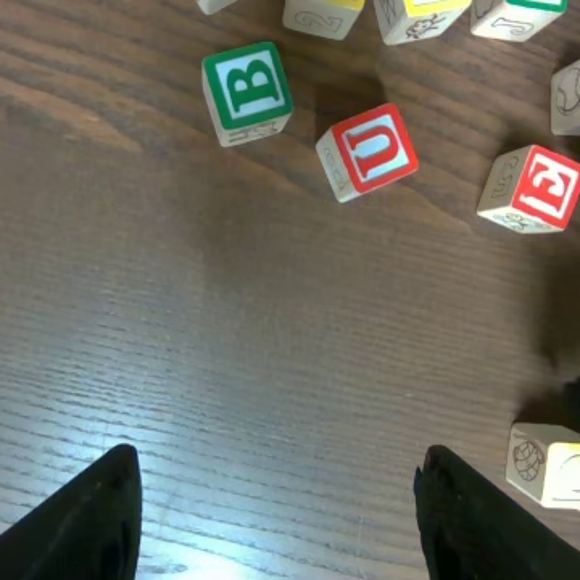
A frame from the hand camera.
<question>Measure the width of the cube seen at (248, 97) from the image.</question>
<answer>about 0.032 metres</answer>
